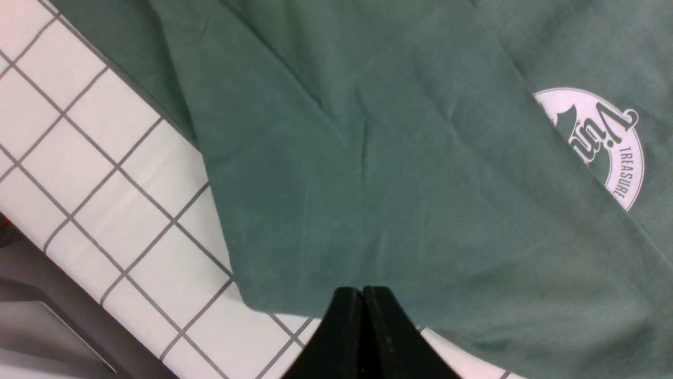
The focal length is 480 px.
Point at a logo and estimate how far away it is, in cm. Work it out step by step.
Position in the image: (604, 141)
Opposite edges: (577, 155), (634, 110)
Size in the image = sqrt((634 - 577)^2 + (155 - 110)^2) = 73 px
Actual size ≈ 4.0 cm
Depth = focal length * actual size / size in the image = 480 * 4.0 / 73 = 26.3 cm
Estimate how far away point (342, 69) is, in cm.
27.7
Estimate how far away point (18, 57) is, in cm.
29.8
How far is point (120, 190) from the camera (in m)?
0.28
